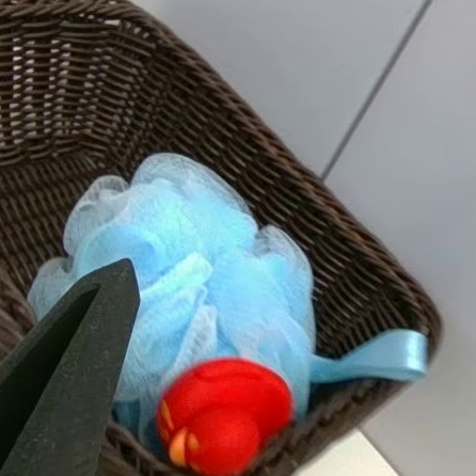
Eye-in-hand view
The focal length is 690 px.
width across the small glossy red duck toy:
5 centimetres
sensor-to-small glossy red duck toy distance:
24 centimetres
